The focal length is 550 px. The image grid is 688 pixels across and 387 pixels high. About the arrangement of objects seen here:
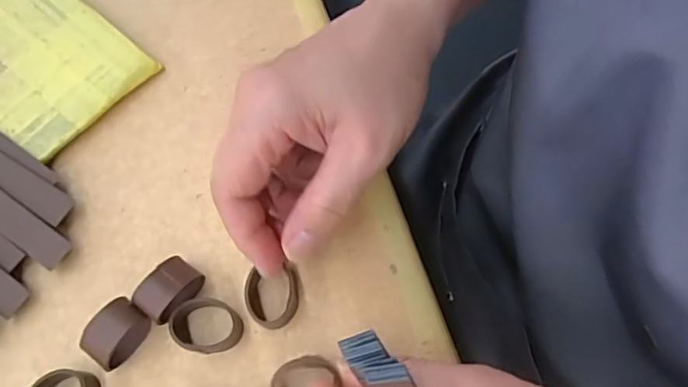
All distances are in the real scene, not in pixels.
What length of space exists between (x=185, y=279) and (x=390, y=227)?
10.8 centimetres

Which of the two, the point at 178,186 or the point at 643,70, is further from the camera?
the point at 178,186

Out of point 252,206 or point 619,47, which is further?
point 252,206

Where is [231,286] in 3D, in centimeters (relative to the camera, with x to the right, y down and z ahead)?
(-5.9, 4.8, 28.7)

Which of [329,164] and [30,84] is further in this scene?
[30,84]

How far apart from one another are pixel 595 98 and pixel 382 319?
0.14 metres

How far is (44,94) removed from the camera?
1.035ft

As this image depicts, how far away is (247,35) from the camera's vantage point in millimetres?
342

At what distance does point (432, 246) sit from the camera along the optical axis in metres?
0.43

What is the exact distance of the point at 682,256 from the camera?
22.2 cm

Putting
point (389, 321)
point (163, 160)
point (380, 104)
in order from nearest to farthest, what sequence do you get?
point (380, 104) → point (389, 321) → point (163, 160)

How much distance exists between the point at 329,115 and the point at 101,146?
152mm

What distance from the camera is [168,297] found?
0.850 ft

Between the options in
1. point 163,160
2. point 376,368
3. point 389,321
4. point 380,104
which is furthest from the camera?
point 163,160

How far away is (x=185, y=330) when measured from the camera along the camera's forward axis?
0.911 ft

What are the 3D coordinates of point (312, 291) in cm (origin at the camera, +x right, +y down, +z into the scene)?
(-1.6, 5.0, 28.5)

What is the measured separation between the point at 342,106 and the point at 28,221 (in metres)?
0.18

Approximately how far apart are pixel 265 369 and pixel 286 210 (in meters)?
0.08

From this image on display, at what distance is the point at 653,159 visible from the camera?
0.22m

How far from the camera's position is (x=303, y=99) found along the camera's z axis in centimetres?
23.6

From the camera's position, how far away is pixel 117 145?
31.5 cm

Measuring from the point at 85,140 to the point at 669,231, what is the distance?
0.30 meters

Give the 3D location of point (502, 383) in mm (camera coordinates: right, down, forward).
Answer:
(63, 76, 220)
